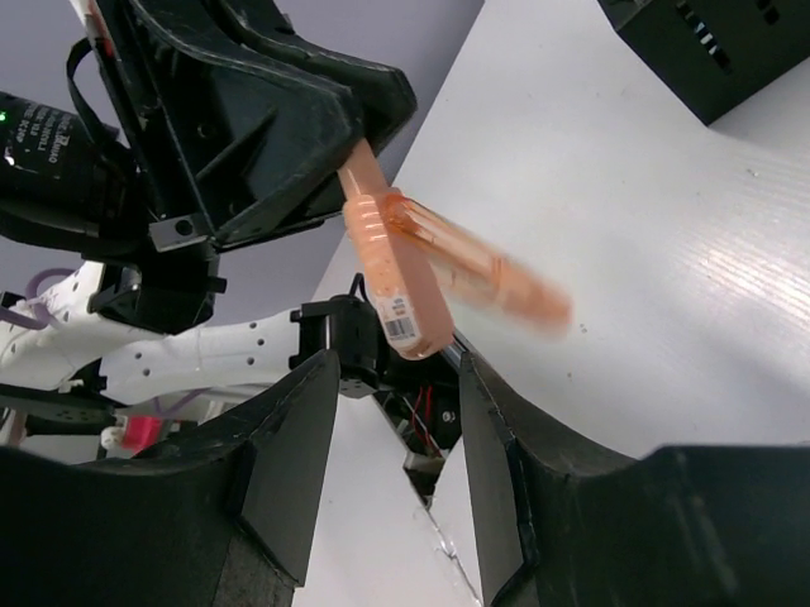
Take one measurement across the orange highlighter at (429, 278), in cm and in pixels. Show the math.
Physical size: about 3.9 cm
Endpoints: (386, 336), (465, 231)
Size in the image = sqrt((465 - 386)^2 + (336 - 231)^2) = 131 px
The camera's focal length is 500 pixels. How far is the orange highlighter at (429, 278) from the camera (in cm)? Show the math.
Distance from the camera = focal length * physical size / size in the image = 500 * 3.9 / 131 = 14.9 cm
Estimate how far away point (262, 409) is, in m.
0.098
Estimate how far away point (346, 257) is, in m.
0.747
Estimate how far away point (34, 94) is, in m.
0.531
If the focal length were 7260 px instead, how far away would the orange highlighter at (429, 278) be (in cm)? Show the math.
Distance from the camera = focal length * physical size / size in the image = 7260 * 3.9 / 131 = 216.1 cm
